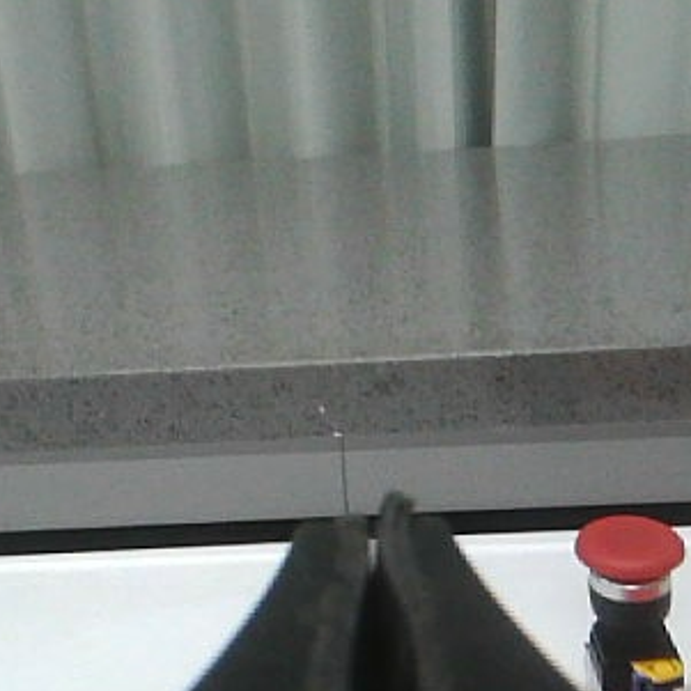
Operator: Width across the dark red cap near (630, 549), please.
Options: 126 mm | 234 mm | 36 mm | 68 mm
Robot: 36 mm
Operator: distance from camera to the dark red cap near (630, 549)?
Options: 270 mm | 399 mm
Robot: 399 mm
